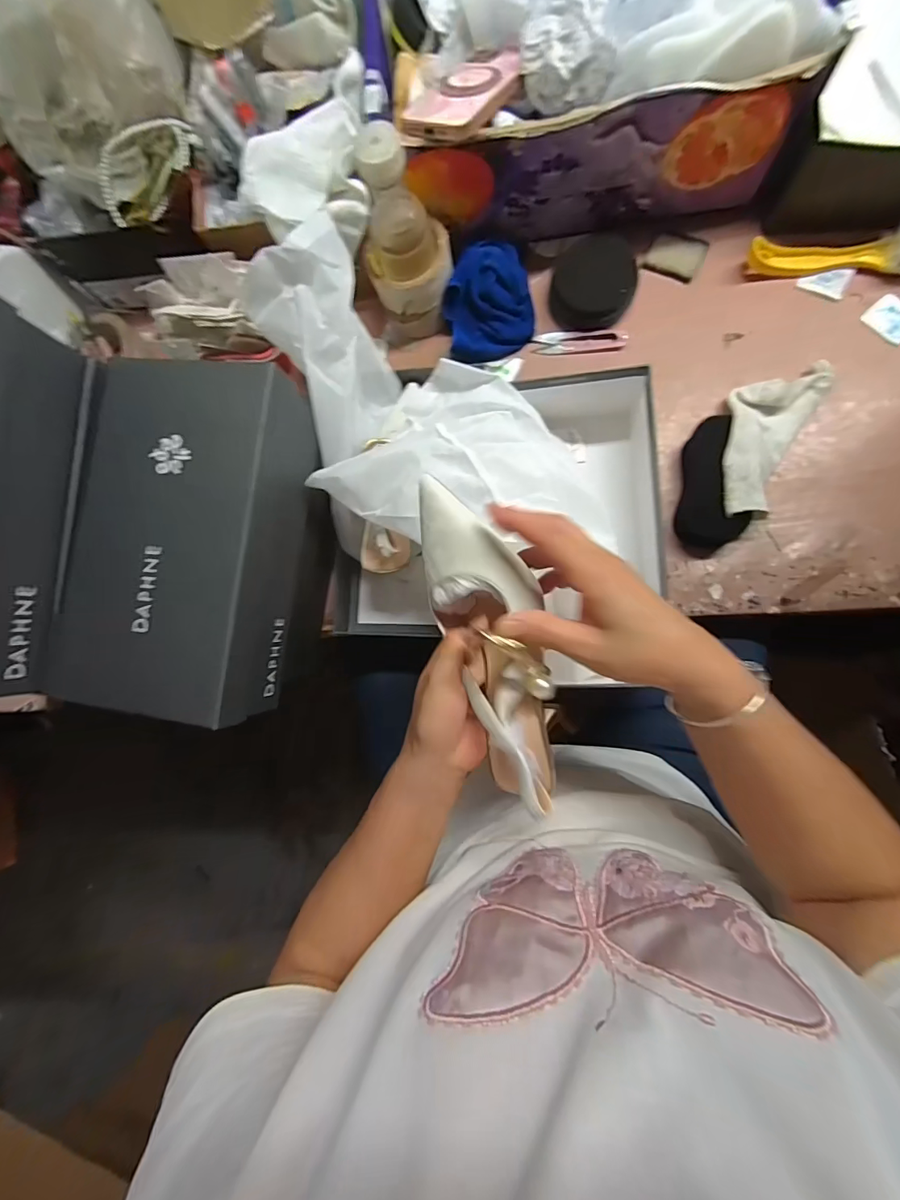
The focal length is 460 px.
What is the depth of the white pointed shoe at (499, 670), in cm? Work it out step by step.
Edges: (426, 474), (549, 809)
True size across the line of sight ≈ 24.5 cm
Apparent size = √((549 − 426)² + (809 − 474)²) = 357 px
Depth = focal length × true size ÷ apparent size = 460 × 24.5 ÷ 357 = 31.6 cm
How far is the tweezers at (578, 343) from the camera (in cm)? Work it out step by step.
Edges: (529, 345), (627, 340)
True size across the line of sight ≈ 11.2 cm
Apparent size = √((627 − 529)² + (345 − 340)²) = 98 px
Depth = focal length × true size ÷ apparent size = 460 × 11.2 ÷ 98 = 52.6 cm
